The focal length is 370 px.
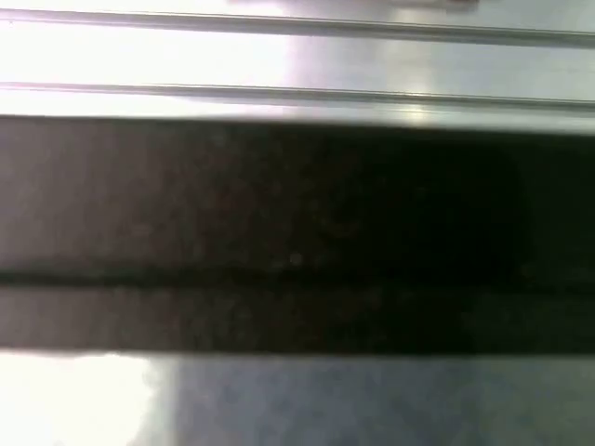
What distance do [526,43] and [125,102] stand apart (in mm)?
226

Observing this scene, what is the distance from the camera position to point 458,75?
20.5 cm

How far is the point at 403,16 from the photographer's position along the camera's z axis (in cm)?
20.3

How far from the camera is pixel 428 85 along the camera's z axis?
20.4cm

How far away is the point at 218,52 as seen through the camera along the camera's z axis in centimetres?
19.8

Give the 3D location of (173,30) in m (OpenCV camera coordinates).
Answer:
(-0.066, -0.106, 0.197)

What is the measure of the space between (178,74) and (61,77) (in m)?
0.062

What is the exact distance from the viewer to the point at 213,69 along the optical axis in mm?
198

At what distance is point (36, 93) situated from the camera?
0.194m

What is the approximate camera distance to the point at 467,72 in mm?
205

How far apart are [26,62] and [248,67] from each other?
117 millimetres

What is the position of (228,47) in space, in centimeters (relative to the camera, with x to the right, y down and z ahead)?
(-3.6, -9.7, 19.9)

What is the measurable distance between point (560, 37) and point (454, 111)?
0.248 ft

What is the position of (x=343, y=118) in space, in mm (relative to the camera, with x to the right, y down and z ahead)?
(26, -59, 201)

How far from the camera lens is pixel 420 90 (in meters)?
0.203

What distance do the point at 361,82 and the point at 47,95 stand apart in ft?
0.552

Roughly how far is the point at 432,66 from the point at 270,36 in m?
0.091

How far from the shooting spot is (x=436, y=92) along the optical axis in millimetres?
204
